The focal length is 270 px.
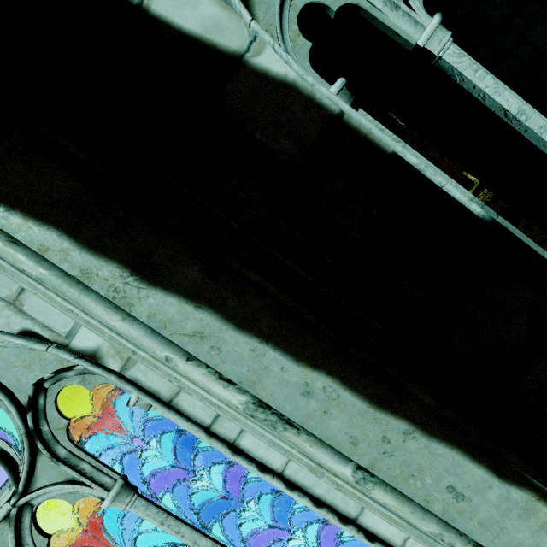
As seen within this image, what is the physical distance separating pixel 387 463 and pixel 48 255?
6.06ft

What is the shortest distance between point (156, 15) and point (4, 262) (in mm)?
1420

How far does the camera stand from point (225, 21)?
1364 millimetres

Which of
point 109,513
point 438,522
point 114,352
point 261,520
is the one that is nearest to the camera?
point 438,522

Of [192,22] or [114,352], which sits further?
[114,352]

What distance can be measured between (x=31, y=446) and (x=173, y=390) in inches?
50.5

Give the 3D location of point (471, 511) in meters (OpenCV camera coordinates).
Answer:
(0.99, 1.19, 1.36)

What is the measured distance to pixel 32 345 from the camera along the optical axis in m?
1.57

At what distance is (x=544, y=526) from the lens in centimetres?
139

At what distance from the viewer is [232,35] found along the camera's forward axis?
1.38 metres

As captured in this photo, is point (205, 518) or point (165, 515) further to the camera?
point (205, 518)

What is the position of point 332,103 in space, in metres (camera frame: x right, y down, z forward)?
(0.31, -0.87, 1.41)

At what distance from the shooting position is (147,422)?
5.00m

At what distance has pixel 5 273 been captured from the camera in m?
1.37

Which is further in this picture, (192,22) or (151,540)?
(151,540)

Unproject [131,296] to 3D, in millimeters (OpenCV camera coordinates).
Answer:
(-640, 102, 1230)

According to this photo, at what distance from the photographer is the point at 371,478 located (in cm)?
130

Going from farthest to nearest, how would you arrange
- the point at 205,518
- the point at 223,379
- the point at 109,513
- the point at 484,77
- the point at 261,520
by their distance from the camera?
the point at 261,520 → the point at 205,518 → the point at 109,513 → the point at 484,77 → the point at 223,379

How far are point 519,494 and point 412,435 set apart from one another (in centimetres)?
65

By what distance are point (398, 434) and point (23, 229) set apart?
6.44ft

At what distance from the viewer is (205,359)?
1260mm

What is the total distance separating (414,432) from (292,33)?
96.7 inches

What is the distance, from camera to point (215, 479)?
190 inches
